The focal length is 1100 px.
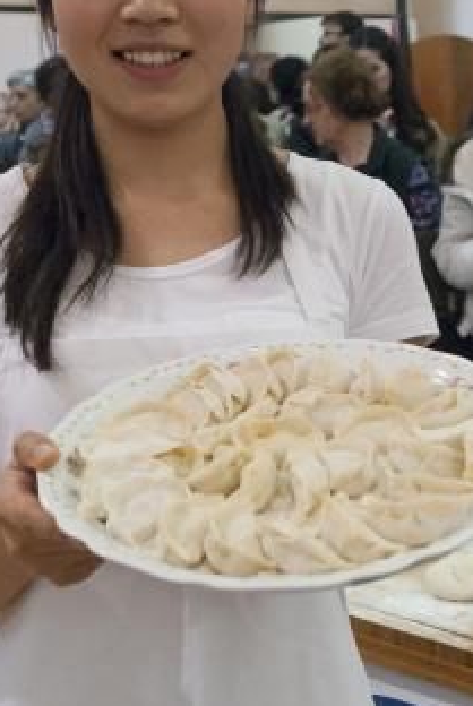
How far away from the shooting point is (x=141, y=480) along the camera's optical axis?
78 centimetres

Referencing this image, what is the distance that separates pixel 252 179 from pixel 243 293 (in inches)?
4.5

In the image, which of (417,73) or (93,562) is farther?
(417,73)

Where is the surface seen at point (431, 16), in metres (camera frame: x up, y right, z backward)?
(3.80, 2.21, -12.05)

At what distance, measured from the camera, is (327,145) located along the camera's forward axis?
3069 millimetres

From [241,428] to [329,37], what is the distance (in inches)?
142

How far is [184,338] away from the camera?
892 millimetres

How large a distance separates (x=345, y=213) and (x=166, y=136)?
179 mm

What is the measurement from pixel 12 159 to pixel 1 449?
4.00 meters

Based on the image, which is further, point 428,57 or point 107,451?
point 428,57

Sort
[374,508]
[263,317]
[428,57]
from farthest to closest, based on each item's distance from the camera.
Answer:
1. [428,57]
2. [263,317]
3. [374,508]

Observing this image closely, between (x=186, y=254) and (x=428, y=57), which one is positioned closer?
(x=186, y=254)

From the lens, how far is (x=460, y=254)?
261 centimetres

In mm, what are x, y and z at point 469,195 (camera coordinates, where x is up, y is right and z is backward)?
(379, 565, -2625)

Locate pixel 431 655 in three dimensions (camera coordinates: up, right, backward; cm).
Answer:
(-35, 23, -136)

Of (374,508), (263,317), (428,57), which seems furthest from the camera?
(428,57)

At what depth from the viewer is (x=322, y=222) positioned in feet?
3.22

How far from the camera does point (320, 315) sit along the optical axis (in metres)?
0.93

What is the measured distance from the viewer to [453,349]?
10.6ft

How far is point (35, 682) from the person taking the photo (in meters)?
0.91

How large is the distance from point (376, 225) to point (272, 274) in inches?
5.2

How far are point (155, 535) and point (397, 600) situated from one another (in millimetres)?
776

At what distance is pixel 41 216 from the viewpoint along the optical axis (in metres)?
0.91
